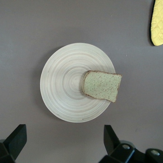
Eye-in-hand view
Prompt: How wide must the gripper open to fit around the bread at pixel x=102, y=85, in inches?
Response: The estimated width of the bread at pixel x=102, y=85 is 5.6 in.

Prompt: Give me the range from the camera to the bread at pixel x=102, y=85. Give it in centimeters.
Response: From the viewpoint of this photo, the bread at pixel x=102, y=85 is 51.1 cm away.

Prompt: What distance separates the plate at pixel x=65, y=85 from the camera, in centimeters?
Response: The plate at pixel x=65, y=85 lies at roughly 50.4 cm from the camera.

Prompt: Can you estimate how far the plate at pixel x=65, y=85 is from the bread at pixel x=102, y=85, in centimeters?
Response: The distance from the bread at pixel x=102, y=85 to the plate at pixel x=65, y=85 is 14.2 cm.

